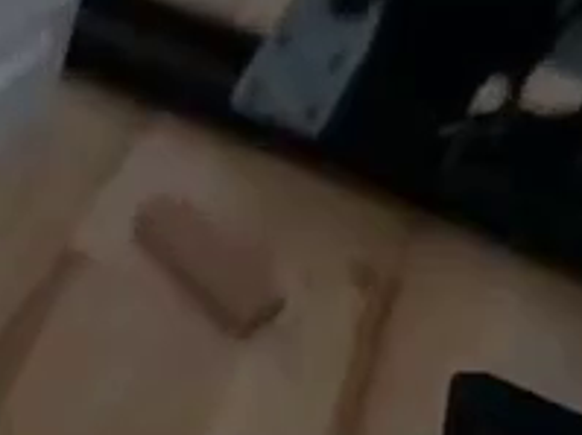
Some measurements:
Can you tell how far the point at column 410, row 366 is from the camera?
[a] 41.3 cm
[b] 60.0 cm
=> a
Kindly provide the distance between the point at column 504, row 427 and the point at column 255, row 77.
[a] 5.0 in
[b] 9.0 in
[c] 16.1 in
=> c
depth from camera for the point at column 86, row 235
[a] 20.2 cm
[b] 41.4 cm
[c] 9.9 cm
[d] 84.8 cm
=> b
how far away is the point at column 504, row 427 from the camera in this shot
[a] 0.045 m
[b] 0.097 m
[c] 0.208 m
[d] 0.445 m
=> b
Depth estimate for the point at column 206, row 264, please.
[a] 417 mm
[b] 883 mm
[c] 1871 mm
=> a
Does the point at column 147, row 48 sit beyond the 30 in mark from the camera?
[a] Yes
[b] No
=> b
